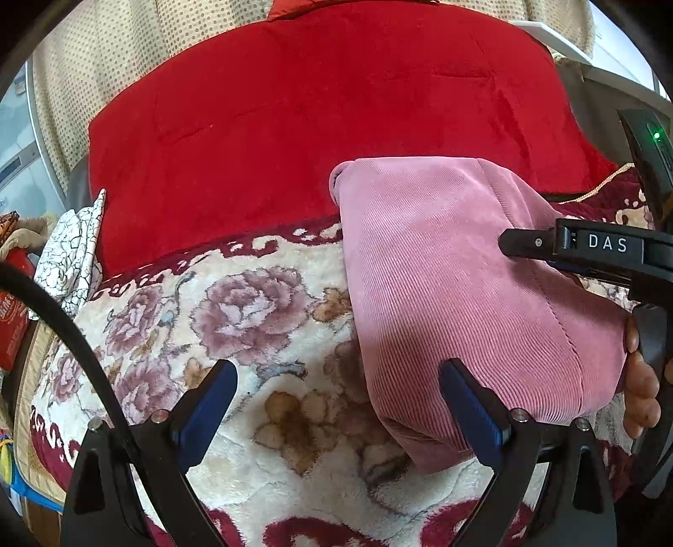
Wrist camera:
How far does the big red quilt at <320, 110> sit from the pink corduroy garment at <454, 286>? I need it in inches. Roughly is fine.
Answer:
Around 17 in.
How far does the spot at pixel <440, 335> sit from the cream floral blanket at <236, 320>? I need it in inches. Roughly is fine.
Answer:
Around 8 in.
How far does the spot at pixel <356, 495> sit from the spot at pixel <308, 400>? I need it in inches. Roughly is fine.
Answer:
Around 3 in.
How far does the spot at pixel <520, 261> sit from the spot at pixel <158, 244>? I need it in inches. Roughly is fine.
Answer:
Around 23 in.
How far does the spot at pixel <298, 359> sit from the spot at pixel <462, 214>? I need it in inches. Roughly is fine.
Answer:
Around 7 in.
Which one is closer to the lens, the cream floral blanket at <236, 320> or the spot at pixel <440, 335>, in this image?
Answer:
The spot at pixel <440, 335>.
